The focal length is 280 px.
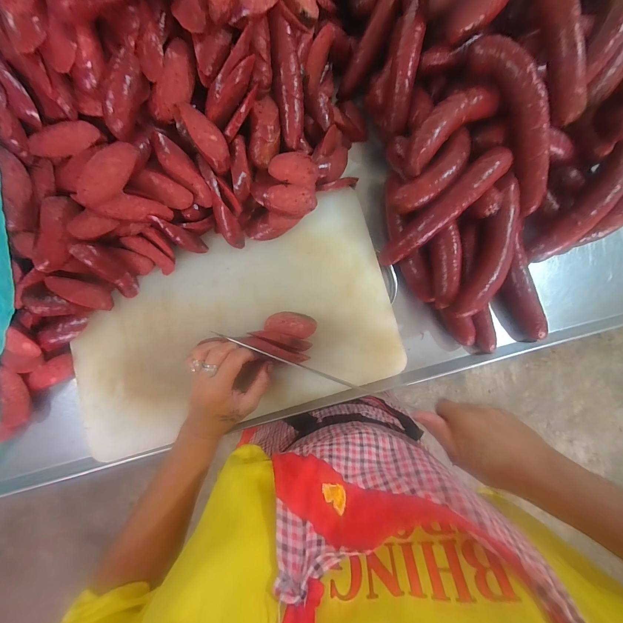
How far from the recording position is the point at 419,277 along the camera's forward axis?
0.413 metres

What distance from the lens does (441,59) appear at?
0.395 metres

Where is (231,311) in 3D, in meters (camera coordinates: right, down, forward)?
(-0.112, 0.000, 0.390)

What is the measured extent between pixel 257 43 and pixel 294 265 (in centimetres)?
25.9

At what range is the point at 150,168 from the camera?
13.26 inches

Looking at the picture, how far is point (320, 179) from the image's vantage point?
40.6cm

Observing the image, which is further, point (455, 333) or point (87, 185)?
point (455, 333)

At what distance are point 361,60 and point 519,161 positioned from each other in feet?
0.936

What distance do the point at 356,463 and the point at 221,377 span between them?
0.164 metres

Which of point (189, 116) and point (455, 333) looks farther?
point (455, 333)

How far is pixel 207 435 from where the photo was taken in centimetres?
31.9

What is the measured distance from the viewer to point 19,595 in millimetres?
1043

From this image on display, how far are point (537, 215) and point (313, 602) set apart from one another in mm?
564

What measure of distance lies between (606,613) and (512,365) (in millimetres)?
1406

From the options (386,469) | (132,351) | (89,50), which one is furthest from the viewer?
(132,351)

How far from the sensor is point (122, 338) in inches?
14.76

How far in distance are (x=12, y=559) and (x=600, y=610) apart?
1751 mm

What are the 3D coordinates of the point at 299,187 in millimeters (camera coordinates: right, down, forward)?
(-16, -173, 388)

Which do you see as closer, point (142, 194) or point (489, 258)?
point (142, 194)

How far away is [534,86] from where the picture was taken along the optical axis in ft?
1.154

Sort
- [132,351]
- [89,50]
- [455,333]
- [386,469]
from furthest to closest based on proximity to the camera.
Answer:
1. [455,333]
2. [132,351]
3. [89,50]
4. [386,469]

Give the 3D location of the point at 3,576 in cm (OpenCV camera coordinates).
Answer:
(-115.3, 99.5, 104.0)

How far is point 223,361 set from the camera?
0.310 meters
